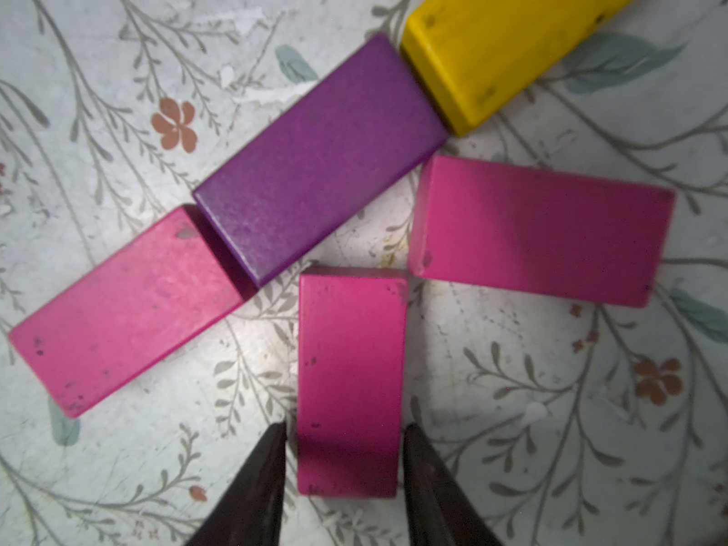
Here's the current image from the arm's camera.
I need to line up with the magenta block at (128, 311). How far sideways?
left: 5.8 centimetres
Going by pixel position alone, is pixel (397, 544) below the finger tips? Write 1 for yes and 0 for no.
1
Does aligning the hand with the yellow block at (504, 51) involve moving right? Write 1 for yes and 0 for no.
1
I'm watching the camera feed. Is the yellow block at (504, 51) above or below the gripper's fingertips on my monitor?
above
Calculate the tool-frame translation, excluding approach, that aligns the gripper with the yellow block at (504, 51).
right: 3.6 centimetres, up: 9.8 centimetres
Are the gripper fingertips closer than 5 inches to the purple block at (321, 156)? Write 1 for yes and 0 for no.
1
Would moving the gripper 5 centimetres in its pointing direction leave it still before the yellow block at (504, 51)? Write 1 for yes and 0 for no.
0
